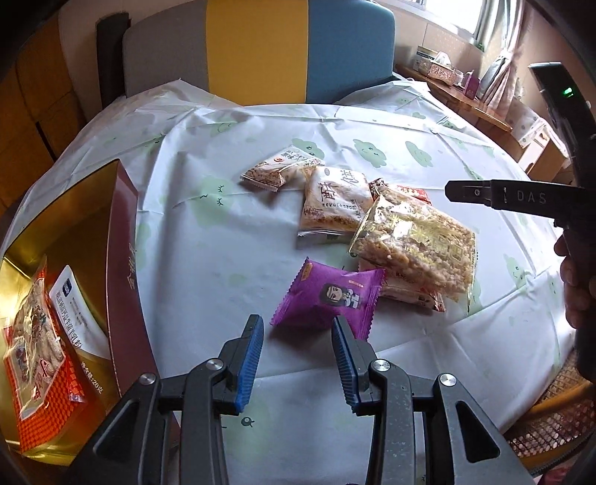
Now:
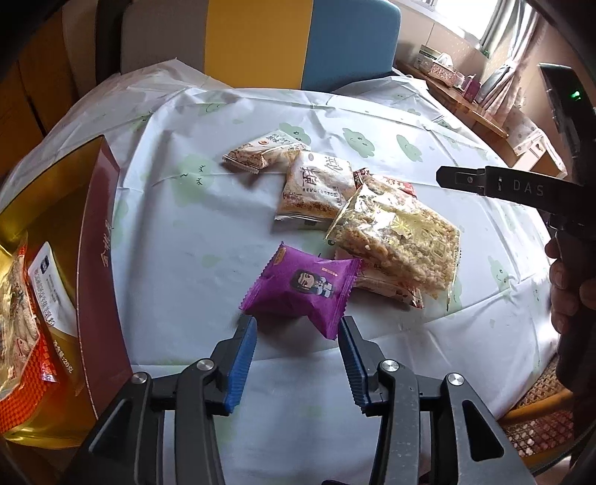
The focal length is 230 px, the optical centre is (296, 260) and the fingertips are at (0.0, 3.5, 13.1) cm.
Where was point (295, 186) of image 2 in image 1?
[315, 202]
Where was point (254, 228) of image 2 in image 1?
[278, 246]
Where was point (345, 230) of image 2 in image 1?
[367, 241]
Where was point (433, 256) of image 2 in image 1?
[452, 261]
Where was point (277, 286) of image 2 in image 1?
[306, 301]
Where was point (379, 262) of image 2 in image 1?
[401, 270]
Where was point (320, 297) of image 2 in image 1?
[349, 308]
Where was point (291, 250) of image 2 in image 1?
[317, 265]
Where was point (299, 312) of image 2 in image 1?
[329, 324]
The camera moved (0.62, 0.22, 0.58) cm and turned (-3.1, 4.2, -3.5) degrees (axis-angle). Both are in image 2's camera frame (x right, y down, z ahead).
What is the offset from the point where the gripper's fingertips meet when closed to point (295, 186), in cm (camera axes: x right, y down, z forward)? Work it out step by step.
In image 1: (315, 202)
Lens distortion: small
Corrected for the turn = (315, 202) rotated by (3.1, -4.2, 3.5) degrees = (302, 190)
Shift in x = 302 − 295 = 7 px, too small to triangulate
Estimated depth ≈ 18.8 cm
Right of the camera ≈ 0.0 cm
Down from the camera ≈ -6.3 cm
Offset = (right, down, depth) − fingertips = (0.0, -6.3, 18.8) − (0.0, 3.5, 13.1) = (0.0, -9.8, 5.7) cm
Would closing now pinch that exact spot? no
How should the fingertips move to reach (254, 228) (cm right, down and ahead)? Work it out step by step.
In image 1: (278, 246)
Lens distortion: small
Corrected for the turn = (278, 246) rotated by (3.1, -4.2, 3.5) degrees = (262, 232)
Shift in x = 262 − 254 = 8 px, too small to triangulate
Estimated depth ≈ 18.2 cm
Right of the camera = (x − centre x) × depth / focal length = (254 − 296) × 18.2 / 230 = -3.3 cm
Down from the camera = (y − centre y) × depth / focal length = (228 − 260) × 18.2 / 230 = -2.5 cm
Offset = (right, down, depth) − fingertips = (-3.3, -2.5, 18.2) − (0.0, 3.5, 13.1) = (-3.3, -6.0, 5.1) cm
Would closing now pinch that exact spot? no
